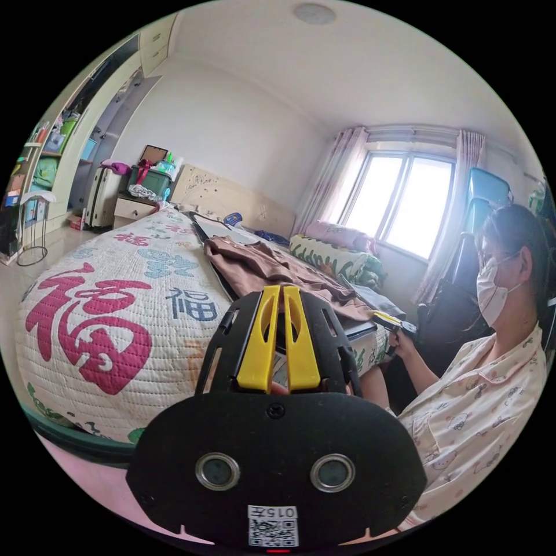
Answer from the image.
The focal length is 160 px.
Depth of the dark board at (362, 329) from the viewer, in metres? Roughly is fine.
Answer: The camera is 0.55 metres from the dark board at (362, 329).
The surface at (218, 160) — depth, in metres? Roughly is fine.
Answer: Estimated at 2.32 metres.
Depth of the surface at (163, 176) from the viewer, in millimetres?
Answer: Roughly 1720 millimetres.
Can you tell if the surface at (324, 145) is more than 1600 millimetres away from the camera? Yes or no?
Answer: Yes
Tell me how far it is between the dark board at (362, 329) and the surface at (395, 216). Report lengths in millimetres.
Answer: Around 2567 millimetres.
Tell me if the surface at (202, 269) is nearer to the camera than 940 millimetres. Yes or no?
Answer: Yes
